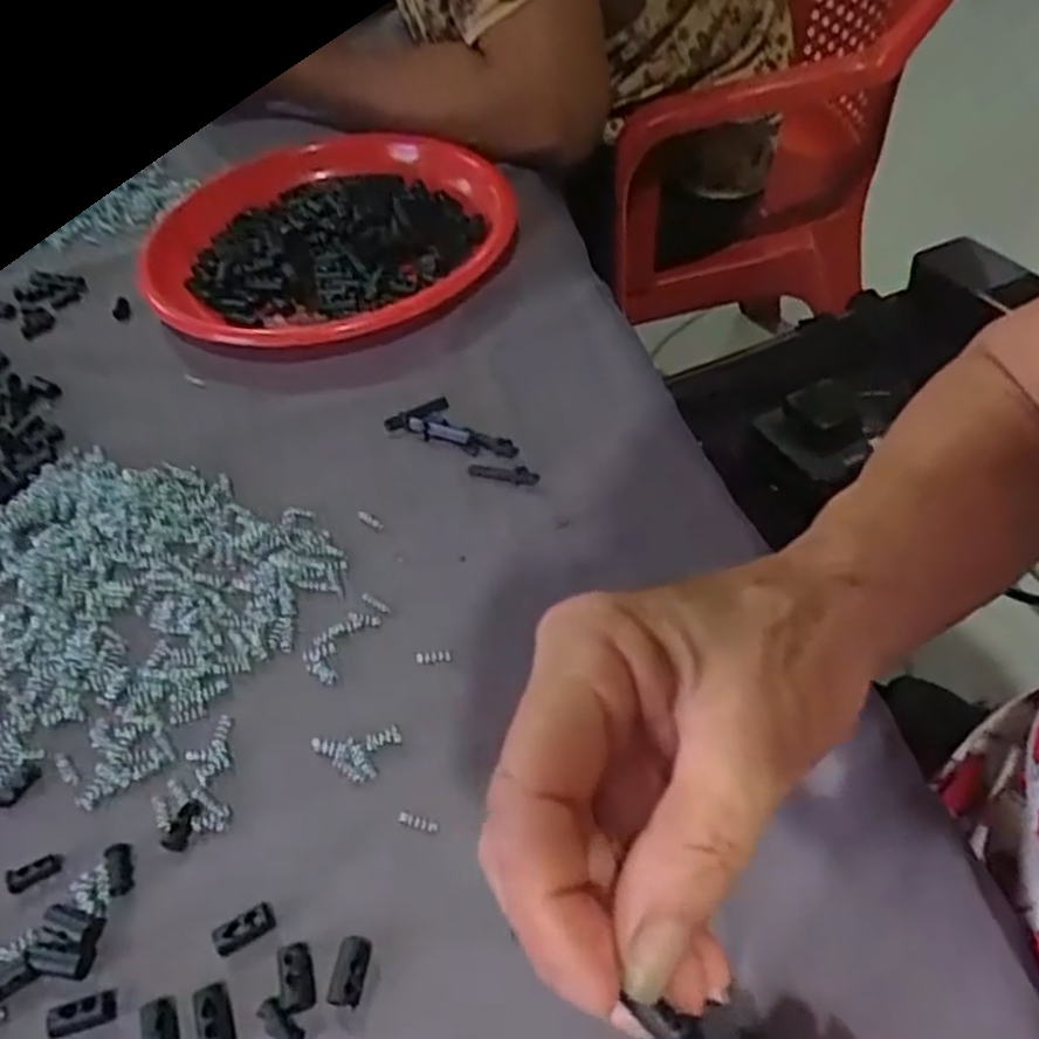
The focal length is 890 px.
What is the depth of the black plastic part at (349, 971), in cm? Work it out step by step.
Edge pixels: (358, 936), (340, 1007)
Actual size: about 2.3 cm
Size in pixels = sqrt((358 - 340)^2 + (1007 - 936)^2) = 73 px
Distance from the camera = focal length * actual size / size in pixels = 890 * 2.3 / 73 = 28.0 cm
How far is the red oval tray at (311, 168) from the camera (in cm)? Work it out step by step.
Edge pixels: (139, 288), (515, 197)
Actual size: about 23.7 cm
Size in pixels = sqrt((515 - 139)^2 + (288 - 197)^2) = 387 px
Distance from the camera = focal length * actual size / size in pixels = 890 * 23.7 / 387 = 54.5 cm
